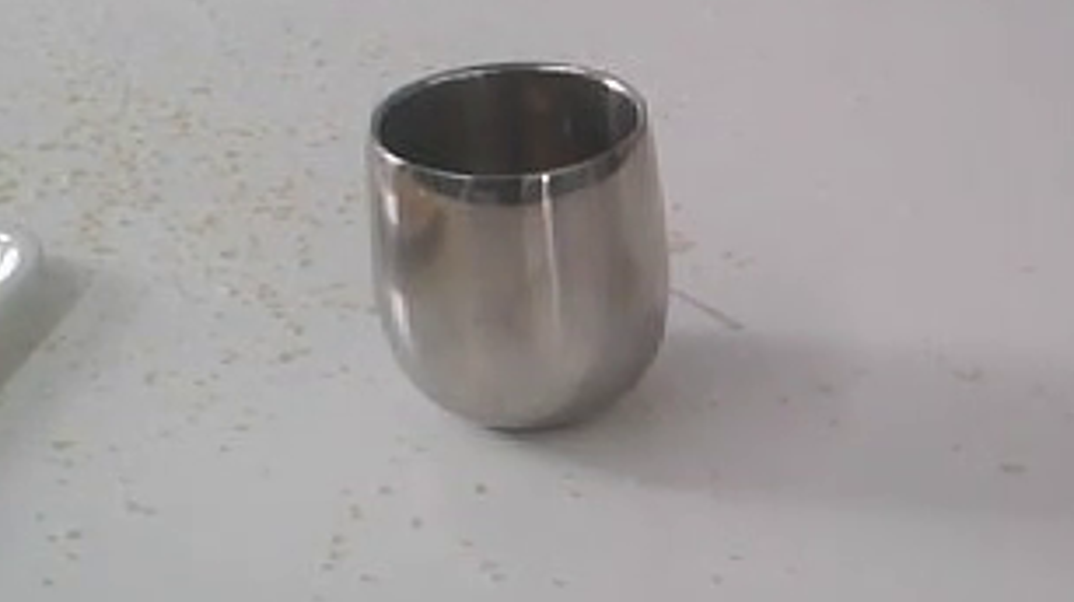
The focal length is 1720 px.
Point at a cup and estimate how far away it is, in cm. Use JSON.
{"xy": [516, 239], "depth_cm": 41.6}
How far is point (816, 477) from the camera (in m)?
0.445
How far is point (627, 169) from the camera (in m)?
0.432
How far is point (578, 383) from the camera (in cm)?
45.2
